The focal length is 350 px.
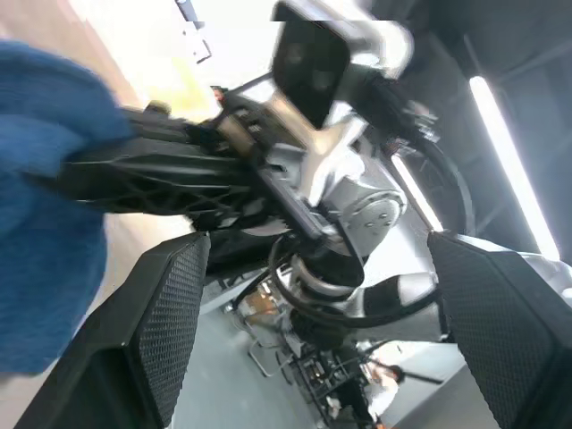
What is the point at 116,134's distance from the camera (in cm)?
10.5

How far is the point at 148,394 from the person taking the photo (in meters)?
0.063

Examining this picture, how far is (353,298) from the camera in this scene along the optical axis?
1.086 feet

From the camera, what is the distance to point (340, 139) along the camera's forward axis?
0.156 meters

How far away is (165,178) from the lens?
0.111 metres

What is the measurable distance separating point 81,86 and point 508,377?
119 mm

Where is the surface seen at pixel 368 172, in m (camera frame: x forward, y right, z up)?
(0.233, 0.054, 0.029)

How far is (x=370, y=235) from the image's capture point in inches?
10.13

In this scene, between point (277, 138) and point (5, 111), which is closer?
point (5, 111)

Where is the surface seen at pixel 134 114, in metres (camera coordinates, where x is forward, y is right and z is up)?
(0.121, -0.053, 0.035)

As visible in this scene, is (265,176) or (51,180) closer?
(51,180)

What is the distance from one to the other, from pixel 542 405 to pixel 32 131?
12.5cm

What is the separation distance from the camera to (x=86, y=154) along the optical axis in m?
0.098

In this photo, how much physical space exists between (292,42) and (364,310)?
265mm

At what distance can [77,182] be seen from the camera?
99 millimetres

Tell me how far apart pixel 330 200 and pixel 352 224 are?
0.036 metres

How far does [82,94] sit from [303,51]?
0.080 meters

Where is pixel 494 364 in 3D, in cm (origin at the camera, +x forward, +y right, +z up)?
(7.2, 4.3, -3.1)

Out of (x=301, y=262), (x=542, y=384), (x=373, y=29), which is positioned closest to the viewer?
(x=542, y=384)

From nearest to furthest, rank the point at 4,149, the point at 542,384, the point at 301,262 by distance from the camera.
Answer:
the point at 542,384, the point at 4,149, the point at 301,262

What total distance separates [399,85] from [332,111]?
2.6 centimetres

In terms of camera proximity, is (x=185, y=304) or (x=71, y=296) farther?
(x=71, y=296)

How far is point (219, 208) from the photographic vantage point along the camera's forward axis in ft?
0.461
